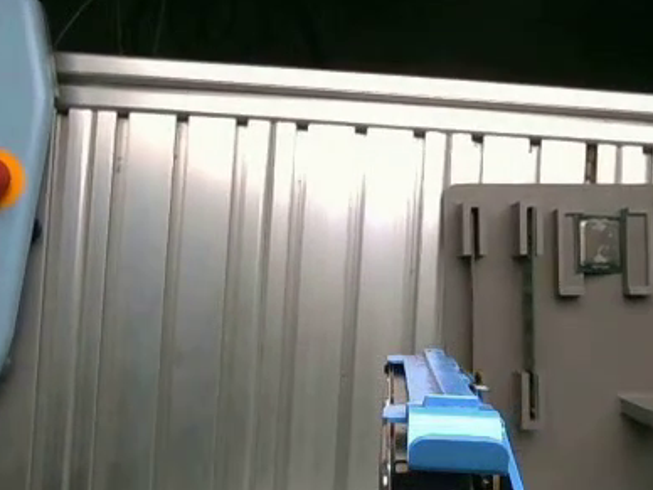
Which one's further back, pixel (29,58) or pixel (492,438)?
Pixel (29,58)

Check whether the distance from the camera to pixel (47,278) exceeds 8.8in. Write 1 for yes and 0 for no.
1

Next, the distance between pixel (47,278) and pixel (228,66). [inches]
Around 7.3in

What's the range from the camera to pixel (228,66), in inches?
Around 18.2in

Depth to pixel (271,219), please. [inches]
Around 17.9in

